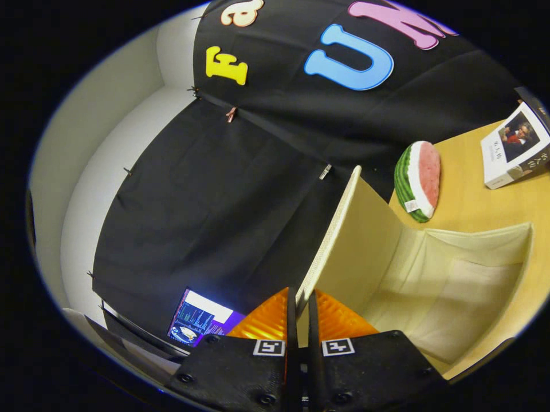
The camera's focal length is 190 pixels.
* **nearer of the lit screen at <201, 317> and the watermelon-slice toy at <419, 180>:** watermelon-slice toy
* **camera range to the surface at <242, 149> (cm):** 95
* **larger camera distance the surface at <176, 183> or the surface at <184, 308>:** surface at <176, 183>
* **distance camera to the surface at <195, 113> (cm):** 98
* **the surface at <205, 127> behind the surface at <425, 222> (depth) (cm):** 55
* **sensor-to-surface at <314, 177> distance (cm):** 94
* **real distance the watermelon-slice toy at <419, 180> to the lit screen at <201, 317> (cm):** 114
